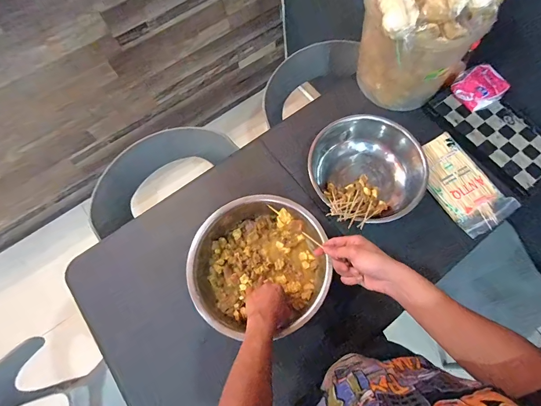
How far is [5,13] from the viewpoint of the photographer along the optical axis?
0.99 meters

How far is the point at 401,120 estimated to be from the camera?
34.97 inches

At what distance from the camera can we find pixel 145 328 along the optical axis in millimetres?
813

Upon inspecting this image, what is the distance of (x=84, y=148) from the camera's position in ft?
4.87

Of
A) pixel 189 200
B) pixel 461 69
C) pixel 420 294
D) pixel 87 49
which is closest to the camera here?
pixel 420 294

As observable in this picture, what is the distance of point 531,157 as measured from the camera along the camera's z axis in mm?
756

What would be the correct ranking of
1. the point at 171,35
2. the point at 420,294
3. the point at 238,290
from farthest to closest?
the point at 171,35 > the point at 238,290 > the point at 420,294

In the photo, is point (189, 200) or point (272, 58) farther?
point (272, 58)

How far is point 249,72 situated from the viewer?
1729 mm

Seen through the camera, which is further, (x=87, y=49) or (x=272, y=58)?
(x=272, y=58)

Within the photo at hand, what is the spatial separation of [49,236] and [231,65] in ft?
5.12

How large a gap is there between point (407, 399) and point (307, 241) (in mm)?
423

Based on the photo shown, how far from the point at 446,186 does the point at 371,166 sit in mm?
196

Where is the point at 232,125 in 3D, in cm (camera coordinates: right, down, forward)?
(-20.3, -42.6, 172.7)

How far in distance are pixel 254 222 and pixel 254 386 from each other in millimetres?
408

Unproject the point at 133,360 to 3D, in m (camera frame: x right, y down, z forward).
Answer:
(-0.313, 0.366, 0.752)

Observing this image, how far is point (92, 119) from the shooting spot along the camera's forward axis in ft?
4.72

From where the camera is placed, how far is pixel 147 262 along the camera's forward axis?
90.8 centimetres

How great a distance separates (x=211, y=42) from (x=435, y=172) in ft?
3.95

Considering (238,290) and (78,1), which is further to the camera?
(78,1)

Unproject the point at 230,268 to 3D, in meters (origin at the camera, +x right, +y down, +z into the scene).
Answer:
(-0.090, 0.151, 0.734)

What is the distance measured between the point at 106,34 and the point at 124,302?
3.256ft

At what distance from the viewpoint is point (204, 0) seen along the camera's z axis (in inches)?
52.45
